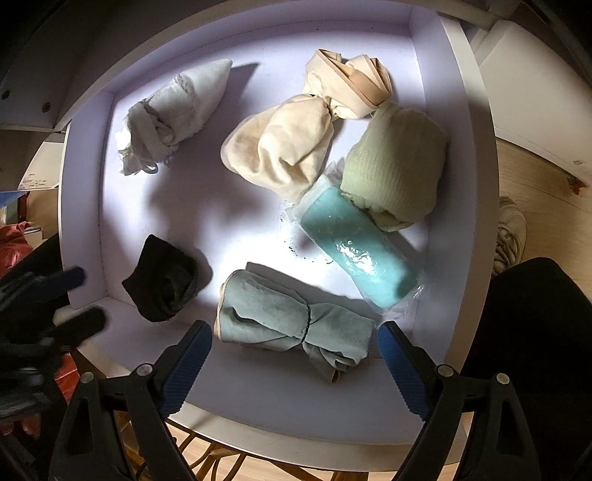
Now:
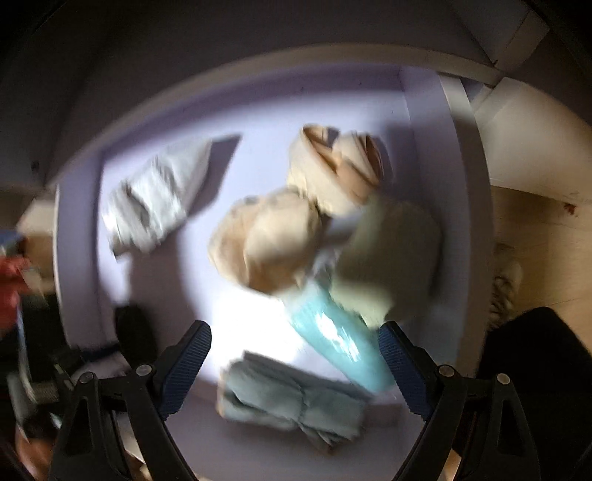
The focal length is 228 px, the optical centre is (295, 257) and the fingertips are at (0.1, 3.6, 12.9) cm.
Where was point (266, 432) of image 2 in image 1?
[265, 354]
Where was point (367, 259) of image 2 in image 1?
[377, 153]
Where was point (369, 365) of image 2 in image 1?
[381, 271]
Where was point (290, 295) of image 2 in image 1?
[301, 191]
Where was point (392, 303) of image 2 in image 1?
[402, 197]
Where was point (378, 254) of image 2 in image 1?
[388, 148]
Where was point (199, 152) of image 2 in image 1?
[220, 70]
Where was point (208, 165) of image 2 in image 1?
[225, 87]
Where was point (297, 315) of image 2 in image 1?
[306, 211]
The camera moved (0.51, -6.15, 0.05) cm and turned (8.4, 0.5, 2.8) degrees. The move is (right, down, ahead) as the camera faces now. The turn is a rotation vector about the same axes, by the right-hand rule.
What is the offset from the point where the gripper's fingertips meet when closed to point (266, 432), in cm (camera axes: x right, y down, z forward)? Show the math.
Same point in image 1: (265, 354)
Lens distortion: too large to triangulate
Depth: about 19.7 cm
Right of the camera: about -3.2 cm
Down from the camera: about 19.4 cm
Offset = (right, down, depth) - fingertips = (-3.2, 19.4, 19.7) - (0.1, 3.6, 12.9) = (-3.3, 15.8, 6.8) cm
Between the fingers? no
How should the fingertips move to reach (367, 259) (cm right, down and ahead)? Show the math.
Same point in image 1: (377, 153)
Lens distortion: too large to triangulate
Depth: about 16.1 cm
Right of the camera: about 5.3 cm
Down from the camera: about 0.2 cm
Offset = (right, down, depth) - fingertips = (5.3, 0.2, 16.1) - (0.1, 3.6, 12.9) = (5.2, -3.4, 3.2) cm
Between the fingers? no
